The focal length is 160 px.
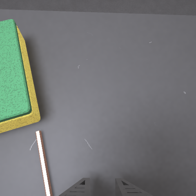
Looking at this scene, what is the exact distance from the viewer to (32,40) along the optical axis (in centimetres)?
17.5

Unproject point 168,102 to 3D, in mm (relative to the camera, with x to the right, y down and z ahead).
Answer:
(65, 4, 153)

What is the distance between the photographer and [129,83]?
0.159 metres

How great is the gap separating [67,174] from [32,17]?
180 mm

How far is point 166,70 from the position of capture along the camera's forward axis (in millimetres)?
167

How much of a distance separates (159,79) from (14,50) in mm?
137

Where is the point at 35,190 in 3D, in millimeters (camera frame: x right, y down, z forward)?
(-48, 71, 119)

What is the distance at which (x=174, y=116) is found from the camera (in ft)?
0.486

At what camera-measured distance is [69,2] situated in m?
1.246

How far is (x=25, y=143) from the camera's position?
0.434 ft

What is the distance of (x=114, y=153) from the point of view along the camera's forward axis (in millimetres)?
133

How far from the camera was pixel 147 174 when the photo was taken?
12.8cm

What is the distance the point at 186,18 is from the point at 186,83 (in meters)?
0.089

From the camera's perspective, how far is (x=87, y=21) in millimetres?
190

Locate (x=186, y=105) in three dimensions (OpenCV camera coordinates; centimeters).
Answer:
(8.0, 0.6, 15.3)

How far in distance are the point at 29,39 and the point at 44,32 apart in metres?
0.019
